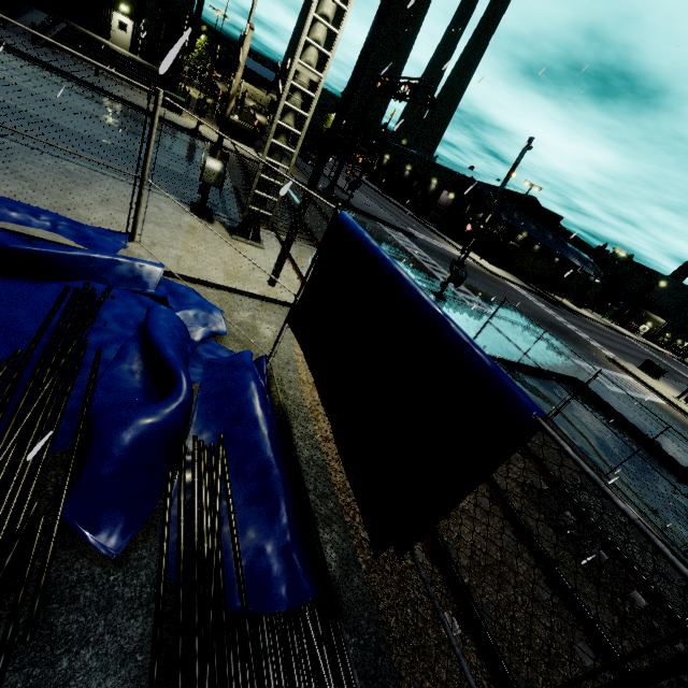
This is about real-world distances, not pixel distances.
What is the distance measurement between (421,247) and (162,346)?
28674 mm

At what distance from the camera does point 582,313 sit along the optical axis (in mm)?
50844

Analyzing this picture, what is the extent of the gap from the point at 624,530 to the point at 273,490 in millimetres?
8034

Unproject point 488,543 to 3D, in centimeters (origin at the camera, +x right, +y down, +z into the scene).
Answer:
(225, 311, 536)

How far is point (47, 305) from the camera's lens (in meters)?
5.18

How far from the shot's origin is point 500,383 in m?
2.43

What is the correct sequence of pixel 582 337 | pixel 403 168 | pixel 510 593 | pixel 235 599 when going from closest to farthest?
pixel 235 599, pixel 510 593, pixel 582 337, pixel 403 168

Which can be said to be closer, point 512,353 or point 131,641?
point 131,641

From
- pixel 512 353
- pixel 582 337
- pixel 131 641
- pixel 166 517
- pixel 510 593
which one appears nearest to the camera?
pixel 131 641

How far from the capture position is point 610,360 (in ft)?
91.2

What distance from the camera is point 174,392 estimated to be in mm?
4379

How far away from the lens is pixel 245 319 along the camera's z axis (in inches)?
299

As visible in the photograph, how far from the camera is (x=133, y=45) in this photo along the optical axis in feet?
106

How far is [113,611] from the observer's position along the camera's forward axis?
2.95 meters

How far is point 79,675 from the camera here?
2.59 meters

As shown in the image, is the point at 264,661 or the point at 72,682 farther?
the point at 264,661

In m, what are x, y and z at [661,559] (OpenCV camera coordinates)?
(6.72, 4.56, 7.27)

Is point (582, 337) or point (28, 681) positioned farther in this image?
point (582, 337)

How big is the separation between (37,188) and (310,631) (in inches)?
396

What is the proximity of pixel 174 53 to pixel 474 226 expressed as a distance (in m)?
16.7

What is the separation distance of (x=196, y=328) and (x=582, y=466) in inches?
232

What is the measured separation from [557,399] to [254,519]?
14.3m

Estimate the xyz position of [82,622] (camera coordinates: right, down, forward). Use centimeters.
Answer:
(-214, 228, 281)
